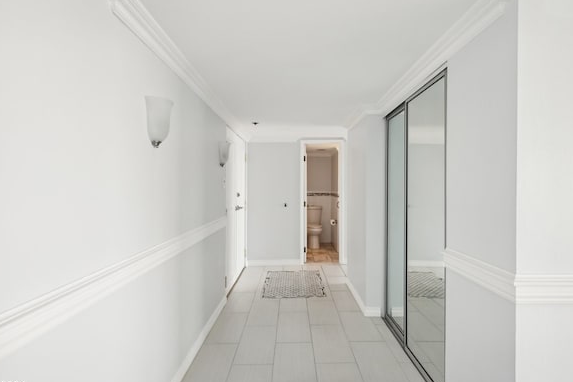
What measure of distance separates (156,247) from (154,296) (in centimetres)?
30

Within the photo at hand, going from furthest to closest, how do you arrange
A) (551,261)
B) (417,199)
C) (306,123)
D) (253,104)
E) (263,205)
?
(263,205) > (306,123) > (253,104) > (417,199) > (551,261)

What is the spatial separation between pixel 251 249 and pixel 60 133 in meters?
5.05

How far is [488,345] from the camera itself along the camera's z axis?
1632 millimetres

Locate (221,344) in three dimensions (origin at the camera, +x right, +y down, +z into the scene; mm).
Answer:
(-580, 1370, 3068)

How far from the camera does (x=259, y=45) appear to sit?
211cm

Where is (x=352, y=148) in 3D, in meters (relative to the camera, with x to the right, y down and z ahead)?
(0.91, -0.58, 4.65)

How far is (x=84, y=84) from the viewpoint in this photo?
4.38 feet

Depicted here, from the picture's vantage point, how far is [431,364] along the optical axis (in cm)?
249

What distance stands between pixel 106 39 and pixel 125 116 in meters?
0.35

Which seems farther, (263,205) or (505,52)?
(263,205)

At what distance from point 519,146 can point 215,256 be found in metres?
2.94

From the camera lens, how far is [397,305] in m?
3.41

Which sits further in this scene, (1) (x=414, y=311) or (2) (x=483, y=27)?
(1) (x=414, y=311)

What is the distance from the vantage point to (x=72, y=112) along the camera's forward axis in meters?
1.27

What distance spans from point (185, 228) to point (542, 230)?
7.24 feet

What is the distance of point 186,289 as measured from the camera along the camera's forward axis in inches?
104

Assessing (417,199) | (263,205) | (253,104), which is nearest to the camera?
(417,199)

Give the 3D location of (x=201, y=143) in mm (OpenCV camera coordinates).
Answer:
(-763, -427, 3056)

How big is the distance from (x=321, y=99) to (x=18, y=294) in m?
2.99

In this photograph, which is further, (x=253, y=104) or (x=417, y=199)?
(x=253, y=104)

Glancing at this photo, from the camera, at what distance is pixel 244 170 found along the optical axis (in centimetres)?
591

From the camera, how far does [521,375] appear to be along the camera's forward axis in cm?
143
